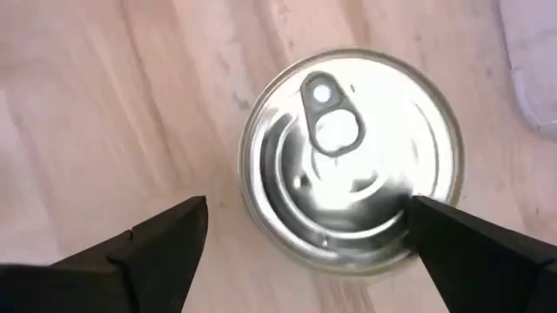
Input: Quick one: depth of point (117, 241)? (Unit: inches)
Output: I'd estimate 2.7 inches.
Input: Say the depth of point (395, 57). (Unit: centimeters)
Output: Close to 14.4 centimeters.
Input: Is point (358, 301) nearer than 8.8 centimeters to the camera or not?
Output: no
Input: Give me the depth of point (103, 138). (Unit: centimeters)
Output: Roughly 13.7 centimeters.
